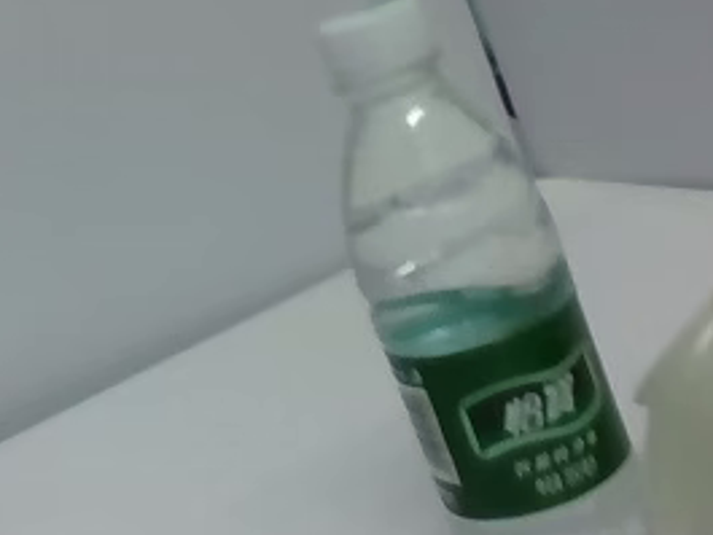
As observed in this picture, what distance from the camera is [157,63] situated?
84.7 centimetres

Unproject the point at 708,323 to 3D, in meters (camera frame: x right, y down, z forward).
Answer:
(0.103, 0.016, 0.492)

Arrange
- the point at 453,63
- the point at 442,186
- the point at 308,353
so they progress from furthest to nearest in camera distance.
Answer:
the point at 453,63 > the point at 308,353 > the point at 442,186

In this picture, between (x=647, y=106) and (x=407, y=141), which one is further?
(x=647, y=106)

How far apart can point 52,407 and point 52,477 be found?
0.111m

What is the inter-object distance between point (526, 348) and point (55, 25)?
43.4cm

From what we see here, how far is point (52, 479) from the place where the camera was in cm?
74.4

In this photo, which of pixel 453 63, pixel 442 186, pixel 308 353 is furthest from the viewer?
pixel 453 63

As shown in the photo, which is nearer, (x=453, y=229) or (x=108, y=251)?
(x=453, y=229)

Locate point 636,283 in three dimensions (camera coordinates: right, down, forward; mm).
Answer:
(120, 7, 719)

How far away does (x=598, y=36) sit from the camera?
0.824 metres

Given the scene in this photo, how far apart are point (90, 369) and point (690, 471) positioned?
0.478 metres

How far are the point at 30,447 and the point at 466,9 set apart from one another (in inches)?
13.41

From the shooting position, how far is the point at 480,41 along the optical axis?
3.004ft

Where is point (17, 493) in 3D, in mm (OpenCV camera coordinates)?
(-155, 104, 744)

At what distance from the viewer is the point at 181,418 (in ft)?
2.506

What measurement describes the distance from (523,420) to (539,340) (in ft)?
0.077

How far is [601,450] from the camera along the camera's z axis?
1.582 ft

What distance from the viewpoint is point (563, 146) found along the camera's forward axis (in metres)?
0.900

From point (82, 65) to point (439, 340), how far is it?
417 mm

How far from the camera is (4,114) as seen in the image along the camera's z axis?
82.0 cm

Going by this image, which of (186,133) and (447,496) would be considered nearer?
(447,496)

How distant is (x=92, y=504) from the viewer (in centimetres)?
69.7
